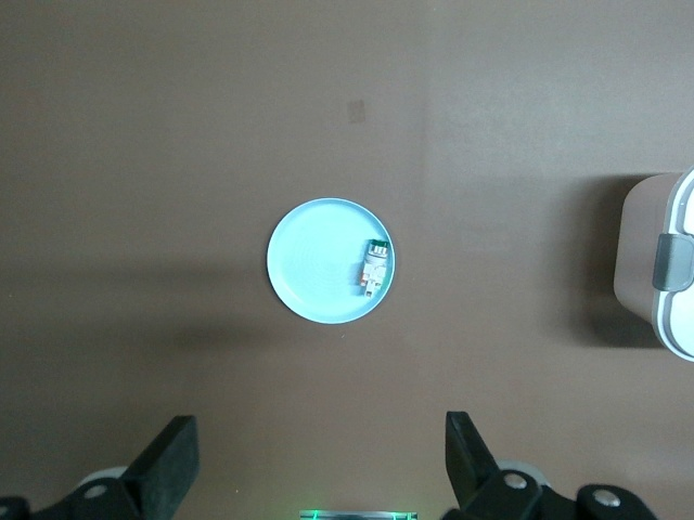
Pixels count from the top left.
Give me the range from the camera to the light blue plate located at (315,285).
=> 63.1cm.
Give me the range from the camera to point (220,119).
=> 59.5cm.
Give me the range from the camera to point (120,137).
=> 60.4cm.
